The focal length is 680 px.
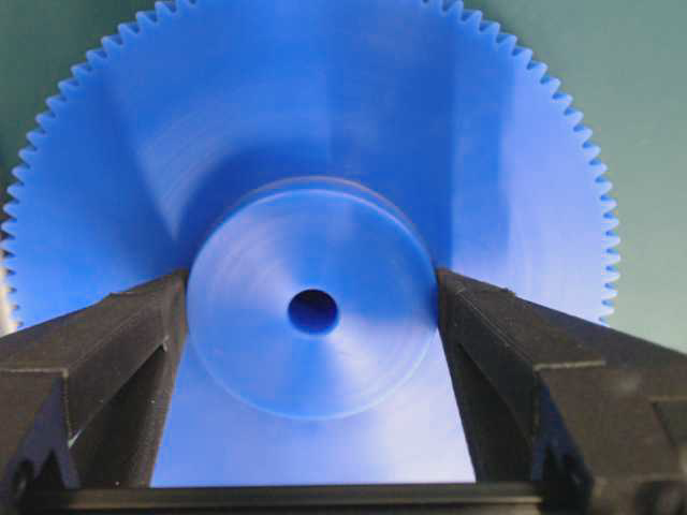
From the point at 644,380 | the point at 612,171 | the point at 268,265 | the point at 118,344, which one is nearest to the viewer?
the point at 644,380

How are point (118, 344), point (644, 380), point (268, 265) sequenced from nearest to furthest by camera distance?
point (644, 380), point (118, 344), point (268, 265)

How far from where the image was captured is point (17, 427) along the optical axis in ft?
0.29

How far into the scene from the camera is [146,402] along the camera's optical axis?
137 millimetres

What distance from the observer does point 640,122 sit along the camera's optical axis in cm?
18.4

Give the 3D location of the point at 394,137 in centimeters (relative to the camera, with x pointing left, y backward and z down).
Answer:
(-1.6, -16.8, -2.8)

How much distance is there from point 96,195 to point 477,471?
111 millimetres

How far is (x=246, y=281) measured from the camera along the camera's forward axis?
16.1 centimetres

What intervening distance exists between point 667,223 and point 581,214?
0.120 ft

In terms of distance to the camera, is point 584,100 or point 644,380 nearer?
point 644,380

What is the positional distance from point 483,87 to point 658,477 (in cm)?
11.2

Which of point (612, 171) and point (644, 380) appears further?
point (612, 171)

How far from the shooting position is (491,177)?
0.17 metres

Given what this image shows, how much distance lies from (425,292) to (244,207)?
0.154ft

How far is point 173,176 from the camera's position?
0.17 meters

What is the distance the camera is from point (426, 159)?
17.0 cm

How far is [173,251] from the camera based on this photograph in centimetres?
17.5

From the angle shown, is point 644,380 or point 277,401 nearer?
point 644,380

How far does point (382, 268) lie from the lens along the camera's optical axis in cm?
16.1

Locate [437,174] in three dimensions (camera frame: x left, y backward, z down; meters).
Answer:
(-0.027, -0.171, -0.020)

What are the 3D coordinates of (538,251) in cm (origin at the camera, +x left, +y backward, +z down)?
(-5.4, -17.9, 0.0)

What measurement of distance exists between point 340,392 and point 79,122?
0.09 meters
